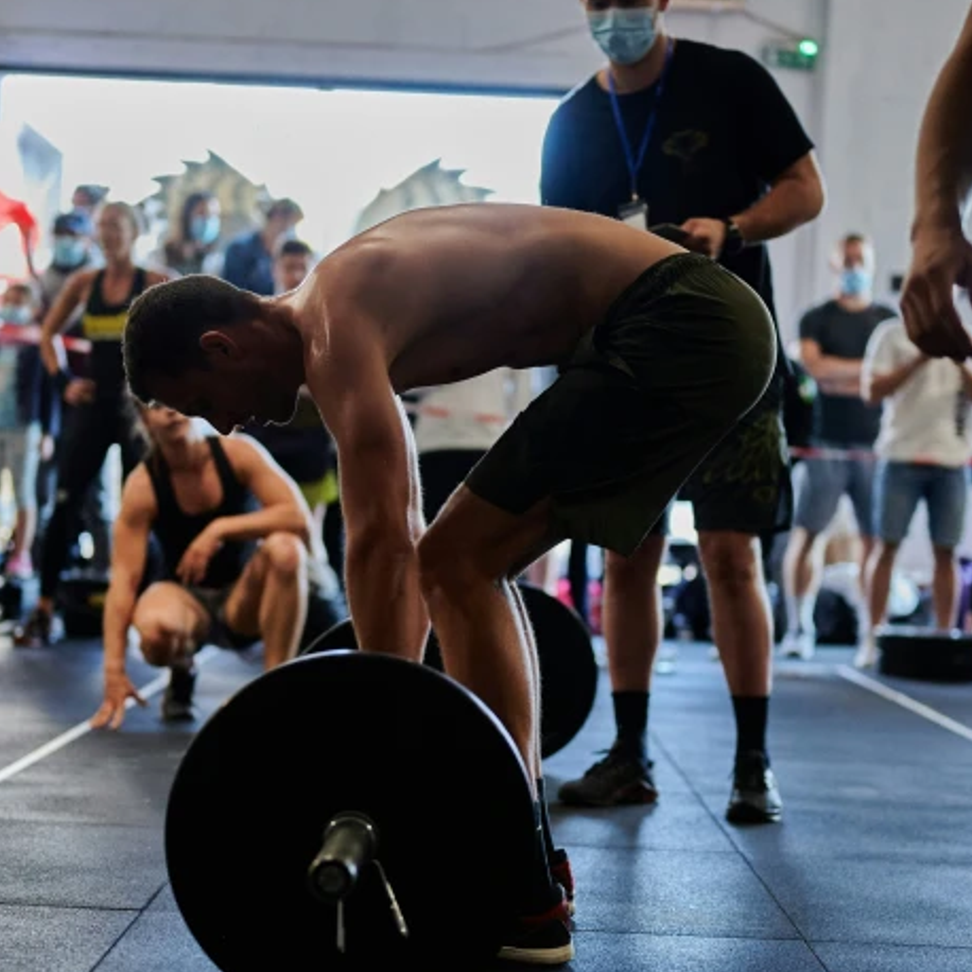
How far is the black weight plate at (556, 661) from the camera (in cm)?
367.0
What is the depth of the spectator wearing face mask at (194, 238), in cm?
874.2
